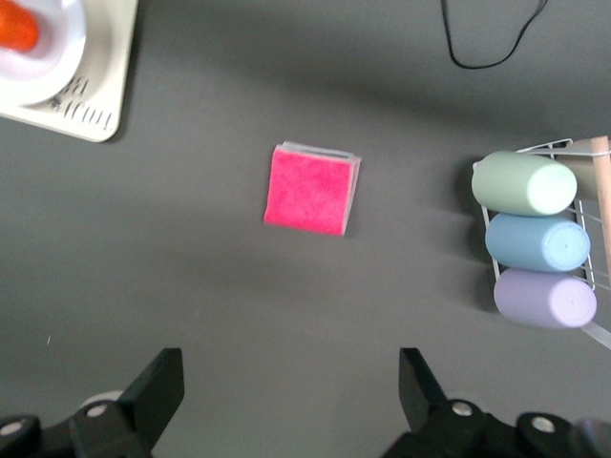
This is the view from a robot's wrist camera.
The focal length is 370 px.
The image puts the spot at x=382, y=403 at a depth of 606 mm.
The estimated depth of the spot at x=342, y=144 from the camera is 535 mm.
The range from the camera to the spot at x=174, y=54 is 535 mm.
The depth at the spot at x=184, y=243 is 587 mm.
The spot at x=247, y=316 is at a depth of 599 mm.
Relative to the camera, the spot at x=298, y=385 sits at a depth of 614 mm.
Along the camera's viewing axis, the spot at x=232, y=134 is 548 mm out.
